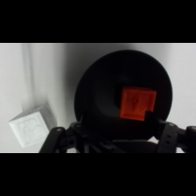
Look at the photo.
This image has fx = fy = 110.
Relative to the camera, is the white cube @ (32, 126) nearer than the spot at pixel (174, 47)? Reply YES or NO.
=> YES
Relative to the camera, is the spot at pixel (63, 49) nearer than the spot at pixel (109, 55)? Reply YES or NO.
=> NO
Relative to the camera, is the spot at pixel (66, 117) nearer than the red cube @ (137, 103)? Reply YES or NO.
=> NO
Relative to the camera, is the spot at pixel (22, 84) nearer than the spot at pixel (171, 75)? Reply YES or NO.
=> YES
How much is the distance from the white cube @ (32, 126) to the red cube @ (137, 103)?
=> 7.4 inches
